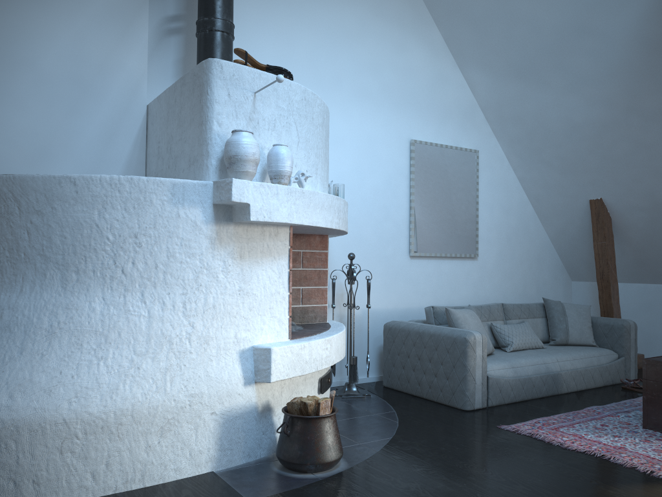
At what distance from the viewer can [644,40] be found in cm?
477

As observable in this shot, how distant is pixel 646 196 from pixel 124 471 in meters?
5.34

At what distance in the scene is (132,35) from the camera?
420 centimetres

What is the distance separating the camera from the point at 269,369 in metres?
3.27

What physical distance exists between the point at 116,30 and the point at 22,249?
1.94m

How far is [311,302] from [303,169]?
122 cm

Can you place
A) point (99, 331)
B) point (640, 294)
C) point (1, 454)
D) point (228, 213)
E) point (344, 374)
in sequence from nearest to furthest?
point (1, 454) < point (99, 331) < point (228, 213) < point (344, 374) < point (640, 294)

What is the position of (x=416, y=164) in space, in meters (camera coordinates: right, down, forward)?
(0.87, -0.86, 5.86)

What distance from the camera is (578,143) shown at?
19.2 feet

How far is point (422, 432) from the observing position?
153 inches

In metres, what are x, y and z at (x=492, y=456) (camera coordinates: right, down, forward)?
(0.96, 1.24, 3.41)

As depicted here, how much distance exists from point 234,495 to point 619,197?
16.4 feet

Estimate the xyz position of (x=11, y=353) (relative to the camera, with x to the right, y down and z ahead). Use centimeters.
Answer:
(-156, 51, 280)

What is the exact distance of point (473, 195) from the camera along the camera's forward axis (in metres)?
6.30

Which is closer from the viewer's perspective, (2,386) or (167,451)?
(2,386)

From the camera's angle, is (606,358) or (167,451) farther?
(606,358)

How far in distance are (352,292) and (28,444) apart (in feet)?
9.59

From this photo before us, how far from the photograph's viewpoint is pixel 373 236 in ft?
18.3

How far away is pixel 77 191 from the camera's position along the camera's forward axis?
9.88 feet

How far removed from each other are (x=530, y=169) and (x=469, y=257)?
4.18 feet

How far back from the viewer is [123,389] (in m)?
2.86

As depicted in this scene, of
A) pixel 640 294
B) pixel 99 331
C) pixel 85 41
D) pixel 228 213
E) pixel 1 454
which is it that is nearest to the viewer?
pixel 1 454

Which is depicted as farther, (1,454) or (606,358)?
(606,358)
